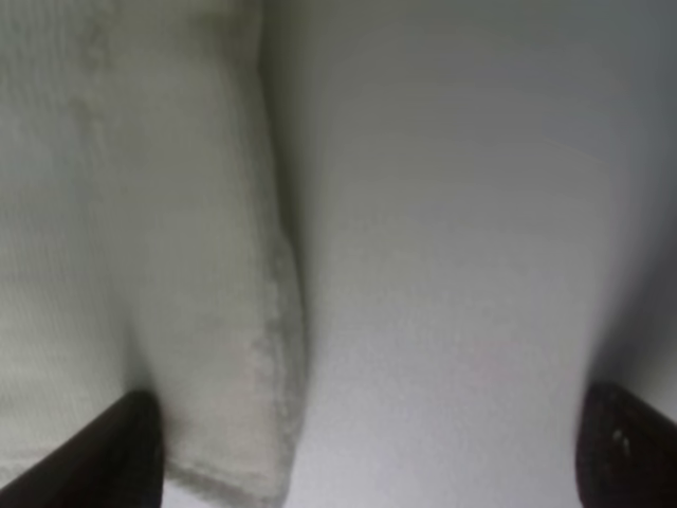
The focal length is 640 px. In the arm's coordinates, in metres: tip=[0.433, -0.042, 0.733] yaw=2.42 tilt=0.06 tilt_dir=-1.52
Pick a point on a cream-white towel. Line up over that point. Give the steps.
Cream-white towel: at (139, 266)
Going straight down, the gripper lands at: (361, 414)
Error right in the picture ~ -0.037 m
Error up in the picture ~ 0.033 m
Picture right, in the arm's axes = (cos(yaw), sin(yaw)) = (cos(2.42), sin(2.42)) = (-0.751, 0.661)
Picture up, in the arm's axes = (-sin(yaw), cos(yaw)) = (-0.661, -0.751)
Move = error right * picture right + error up * picture up = -0.037 * (-0.751, 0.661) + 0.033 * (-0.661, -0.751) = (0.006, -0.049) m
Goal = tip + move = (0.433, -0.042) + (0.006, -0.049) = (0.439, -0.091) m
Length of the move = sqrt(0.006**2 + (-0.049)**2) = 0.049 m
Lined up already (within 0.02 m)? 0.049 >= 0.02, so no
